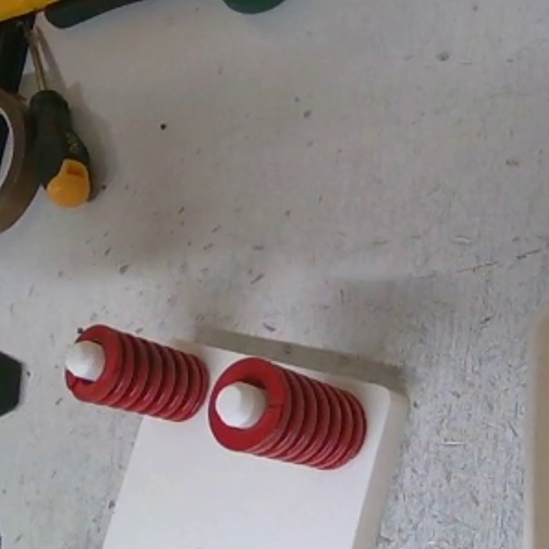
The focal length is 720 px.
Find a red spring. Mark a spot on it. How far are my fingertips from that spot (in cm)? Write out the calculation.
Where the fingertips would meet: at (318, 509), depth ~ 9.6 cm
Red spring: at (310, 422), depth ~ 22.9 cm
Forward = object depth - fingertip depth = 22.9 - 9.6 = 13.3 cm
Right of the fingertips ~ -0.1 cm
Down from the fingertips ~ 1.8 cm
Straight-line distance = sqrt(forward**2 + right**2 + down**2) = sqrt(13.3**2 + (-0.1)**2 + 1.8**2) = 13.4 cm
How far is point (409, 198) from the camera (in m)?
0.29
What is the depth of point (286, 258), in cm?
32.1
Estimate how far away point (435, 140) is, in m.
0.30
